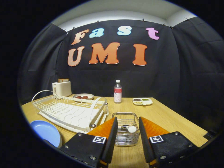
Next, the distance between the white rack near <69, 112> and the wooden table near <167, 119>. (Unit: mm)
513 millimetres
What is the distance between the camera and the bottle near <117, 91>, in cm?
53.9 centimetres
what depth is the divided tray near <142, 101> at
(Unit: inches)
20.2 inches
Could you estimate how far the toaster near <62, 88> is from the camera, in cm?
57.7 centimetres
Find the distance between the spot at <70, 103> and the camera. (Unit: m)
0.489 metres
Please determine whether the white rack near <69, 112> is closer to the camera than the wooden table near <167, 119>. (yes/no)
no
